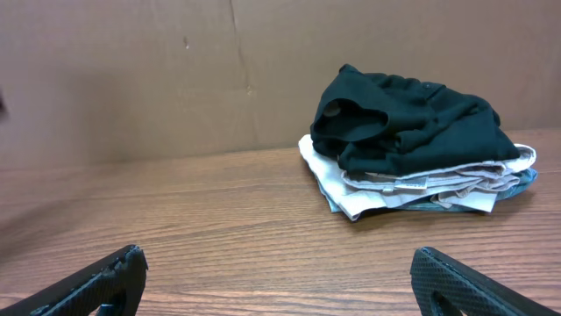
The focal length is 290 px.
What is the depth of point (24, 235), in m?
0.46
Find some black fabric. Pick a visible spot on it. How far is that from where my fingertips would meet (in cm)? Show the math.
Where the fingertips would meet: at (277, 261), depth ≈ 9.5 cm
Black fabric: at (400, 126), depth ≈ 34.0 cm
Forward = object depth - fingertip depth = 34.0 - 9.5 = 24.5 cm
Right of the fingertips ≈ 14.7 cm
Down from the fingertips ≈ -7.1 cm
Straight-line distance = √(forward² + right² + down²) = √(24.5² + 14.7² + (-7.1)²) = 29.4 cm
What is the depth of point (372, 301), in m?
0.28
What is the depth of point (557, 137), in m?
0.53
